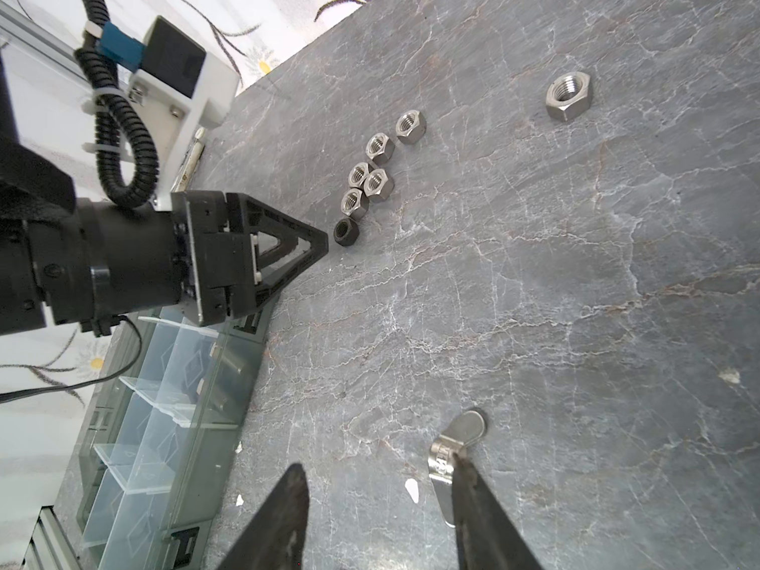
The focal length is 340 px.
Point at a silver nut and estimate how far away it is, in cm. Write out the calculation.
Location: (570, 90)
Edge pixels: (565, 73), (571, 120)
Apparent span = sqrt((571 - 565)^2 + (120 - 73)^2) = 47 px
Actual span ≈ 2.8 cm
Distance = focal length * actual span / apparent span = 340 * 2.8 / 47 = 20.3 cm
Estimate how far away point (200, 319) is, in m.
0.174
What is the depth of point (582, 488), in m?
0.160
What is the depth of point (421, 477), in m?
0.208
